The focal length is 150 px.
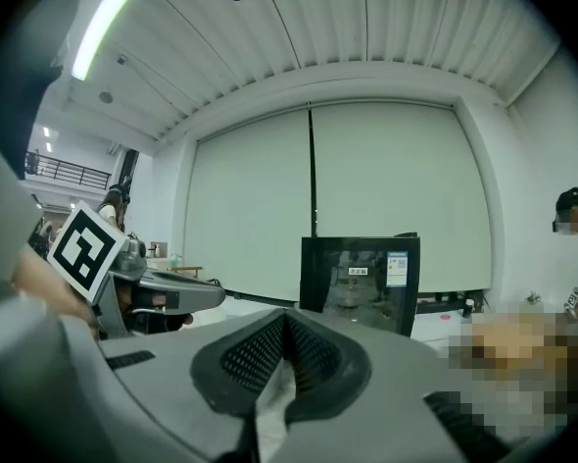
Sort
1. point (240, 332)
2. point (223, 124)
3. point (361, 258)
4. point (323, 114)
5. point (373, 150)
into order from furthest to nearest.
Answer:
point (223, 124)
point (323, 114)
point (373, 150)
point (361, 258)
point (240, 332)

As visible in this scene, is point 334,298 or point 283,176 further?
point 283,176

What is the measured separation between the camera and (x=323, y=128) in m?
1.31

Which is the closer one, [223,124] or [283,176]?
[283,176]

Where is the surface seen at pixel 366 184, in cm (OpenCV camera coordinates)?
(67.5, -40.5, 116.8)

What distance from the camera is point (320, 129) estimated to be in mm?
1317

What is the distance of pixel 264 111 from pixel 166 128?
1.77 m

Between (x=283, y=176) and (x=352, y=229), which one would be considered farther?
(x=283, y=176)

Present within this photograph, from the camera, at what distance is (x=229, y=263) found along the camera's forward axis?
60.20 inches

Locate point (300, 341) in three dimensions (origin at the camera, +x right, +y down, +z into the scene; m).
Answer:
(0.007, 0.073, 0.084)

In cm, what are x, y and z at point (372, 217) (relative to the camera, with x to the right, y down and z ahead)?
(70.0, -12.0, 113.8)

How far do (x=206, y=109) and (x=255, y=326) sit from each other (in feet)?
8.01

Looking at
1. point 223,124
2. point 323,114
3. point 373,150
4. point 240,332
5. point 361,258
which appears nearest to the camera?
point 240,332

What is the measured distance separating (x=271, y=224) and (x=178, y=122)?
88.74 inches

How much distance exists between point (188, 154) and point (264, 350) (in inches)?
97.60

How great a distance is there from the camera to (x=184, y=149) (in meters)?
1.68

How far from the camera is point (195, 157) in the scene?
1.83 meters

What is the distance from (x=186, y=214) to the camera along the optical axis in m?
1.79

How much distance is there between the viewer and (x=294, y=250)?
1.31m

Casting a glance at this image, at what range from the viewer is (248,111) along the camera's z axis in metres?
1.45

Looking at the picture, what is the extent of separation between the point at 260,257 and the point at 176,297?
1.32m

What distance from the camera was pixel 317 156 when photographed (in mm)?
1314

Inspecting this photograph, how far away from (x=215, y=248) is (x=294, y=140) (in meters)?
1.47
